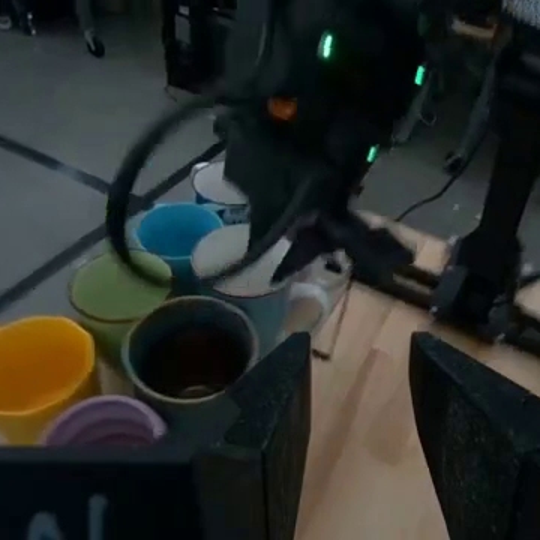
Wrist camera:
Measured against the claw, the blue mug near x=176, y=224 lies left.
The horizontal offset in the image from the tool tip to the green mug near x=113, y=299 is 19.0 cm left.
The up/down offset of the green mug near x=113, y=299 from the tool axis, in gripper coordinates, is 10.5 cm down.
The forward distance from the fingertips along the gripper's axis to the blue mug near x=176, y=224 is 39.0 cm.
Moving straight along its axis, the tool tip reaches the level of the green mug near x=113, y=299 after 28.3 cm.
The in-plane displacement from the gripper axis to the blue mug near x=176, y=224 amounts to 16.4 cm left and 6.6 cm down.
